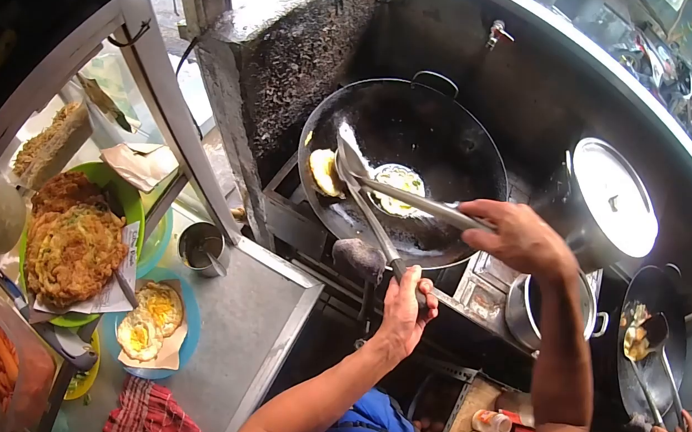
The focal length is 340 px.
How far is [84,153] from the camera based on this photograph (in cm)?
52.3

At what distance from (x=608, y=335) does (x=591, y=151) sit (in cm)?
56.4

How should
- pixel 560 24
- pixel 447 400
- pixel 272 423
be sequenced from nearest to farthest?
1. pixel 272 423
2. pixel 560 24
3. pixel 447 400

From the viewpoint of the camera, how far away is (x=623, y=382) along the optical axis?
0.653 m

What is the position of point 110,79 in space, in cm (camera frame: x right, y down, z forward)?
(-30.6, -19.1, 34.4)

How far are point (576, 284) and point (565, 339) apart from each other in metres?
0.058

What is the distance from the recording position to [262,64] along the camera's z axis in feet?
1.709

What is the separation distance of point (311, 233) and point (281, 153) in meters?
0.204

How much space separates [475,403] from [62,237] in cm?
82.7

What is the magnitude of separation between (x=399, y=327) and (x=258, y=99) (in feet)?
1.481

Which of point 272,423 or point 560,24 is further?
point 560,24

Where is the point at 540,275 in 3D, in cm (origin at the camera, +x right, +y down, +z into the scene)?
(19.6, 5.6, 30.0)

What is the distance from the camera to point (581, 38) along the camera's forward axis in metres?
0.611

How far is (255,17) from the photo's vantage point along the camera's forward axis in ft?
1.548

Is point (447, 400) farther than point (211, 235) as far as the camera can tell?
Yes

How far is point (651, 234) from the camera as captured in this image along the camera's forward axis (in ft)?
1.971

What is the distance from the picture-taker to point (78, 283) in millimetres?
299

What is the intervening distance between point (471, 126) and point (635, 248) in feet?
1.663

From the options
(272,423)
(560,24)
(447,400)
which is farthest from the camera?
(447,400)

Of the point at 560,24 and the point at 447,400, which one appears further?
the point at 447,400

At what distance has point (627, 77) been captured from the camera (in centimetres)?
58.5

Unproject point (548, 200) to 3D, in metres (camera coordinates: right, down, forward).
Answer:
(0.510, -0.052, 0.754)

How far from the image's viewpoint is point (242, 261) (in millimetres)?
667
